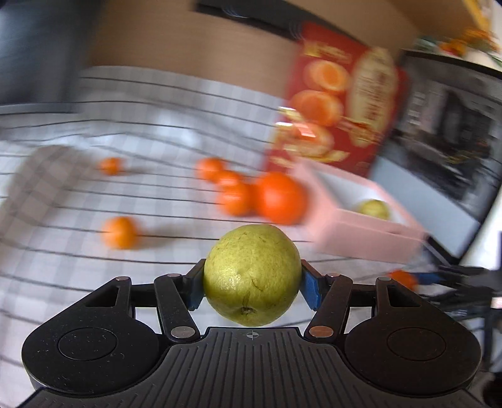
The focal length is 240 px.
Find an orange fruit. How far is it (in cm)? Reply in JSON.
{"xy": [119, 230], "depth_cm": 19.5}
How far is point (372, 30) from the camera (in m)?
0.422
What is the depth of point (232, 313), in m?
0.110
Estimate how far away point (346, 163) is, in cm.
47.7
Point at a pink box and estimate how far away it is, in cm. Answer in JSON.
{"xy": [340, 231], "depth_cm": 29.0}
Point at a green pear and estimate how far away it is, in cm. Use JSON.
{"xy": [253, 266], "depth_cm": 10.8}
